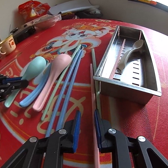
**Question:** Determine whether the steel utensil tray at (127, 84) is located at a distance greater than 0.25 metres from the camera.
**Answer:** no

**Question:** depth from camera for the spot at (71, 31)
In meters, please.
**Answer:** approx. 0.379 metres

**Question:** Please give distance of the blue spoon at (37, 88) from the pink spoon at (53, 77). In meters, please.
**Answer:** approx. 0.038 metres

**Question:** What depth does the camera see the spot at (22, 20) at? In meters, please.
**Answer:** approx. 0.582 metres

